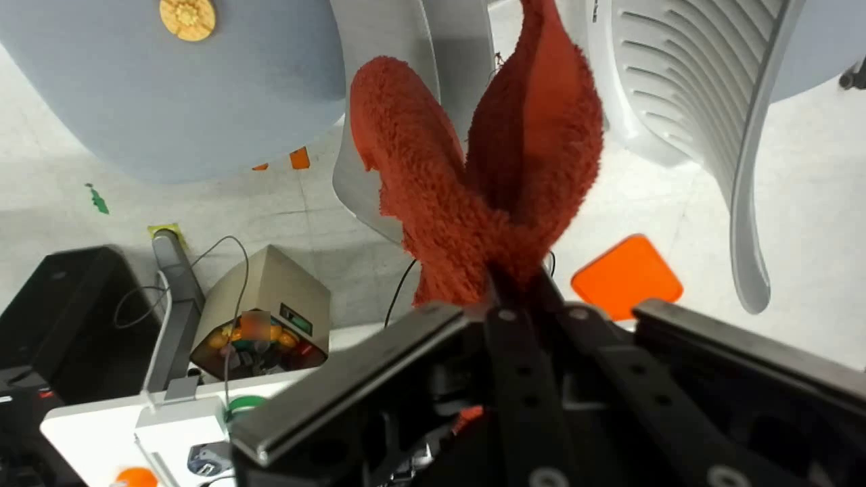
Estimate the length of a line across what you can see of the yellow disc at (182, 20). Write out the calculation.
Physical size ≈ 6.9 cm
Opposite edges: (162, 20), (214, 20)
Apparent size = 214 − 162 = 52 px
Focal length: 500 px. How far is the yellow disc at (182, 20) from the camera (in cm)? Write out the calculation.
Depth = focal length × physical size ÷ apparent size = 500 × 6.9 ÷ 52 = 66.3 cm
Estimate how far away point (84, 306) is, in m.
1.244
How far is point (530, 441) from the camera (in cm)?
7.4
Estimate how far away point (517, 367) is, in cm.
9.6
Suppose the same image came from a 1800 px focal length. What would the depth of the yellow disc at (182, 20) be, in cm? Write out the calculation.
Depth = focal length × physical size ÷ apparent size = 1800 × 6.9 ÷ 52 = 238.8 cm
